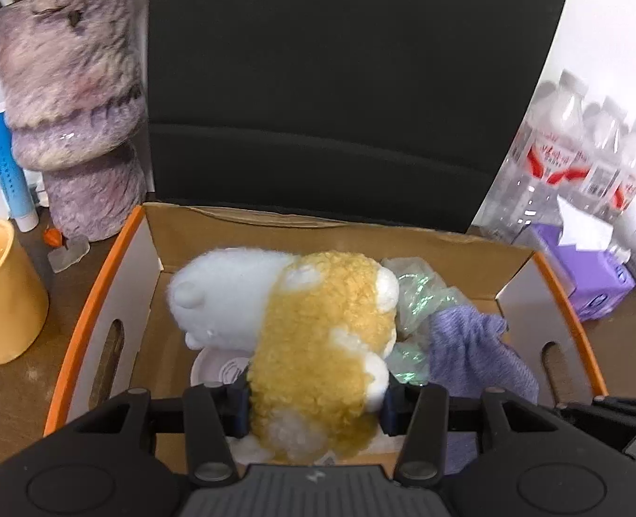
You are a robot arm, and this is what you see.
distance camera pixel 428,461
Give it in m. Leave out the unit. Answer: 0.060
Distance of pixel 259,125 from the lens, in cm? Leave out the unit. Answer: 21.4
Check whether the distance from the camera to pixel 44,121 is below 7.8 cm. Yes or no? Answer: No
